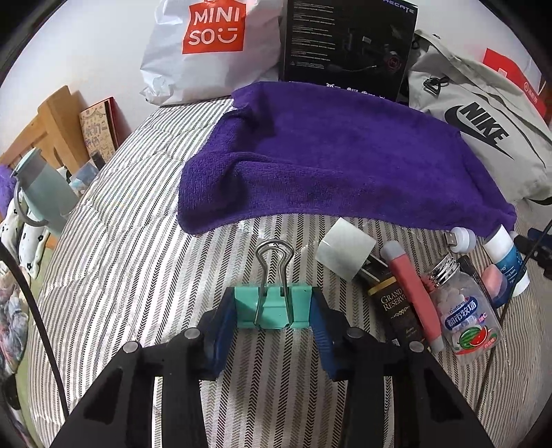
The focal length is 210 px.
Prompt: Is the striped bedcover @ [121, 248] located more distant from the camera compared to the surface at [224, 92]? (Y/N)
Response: N.

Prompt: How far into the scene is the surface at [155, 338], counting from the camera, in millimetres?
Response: 107 millimetres.

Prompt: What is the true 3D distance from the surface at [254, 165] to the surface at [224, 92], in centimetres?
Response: 23.7 centimetres.

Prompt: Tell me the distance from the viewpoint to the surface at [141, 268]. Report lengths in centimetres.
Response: 13.2 centimetres.

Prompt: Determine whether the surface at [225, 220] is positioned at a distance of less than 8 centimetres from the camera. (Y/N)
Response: N.

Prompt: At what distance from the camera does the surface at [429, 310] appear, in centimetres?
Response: 10.6 centimetres.

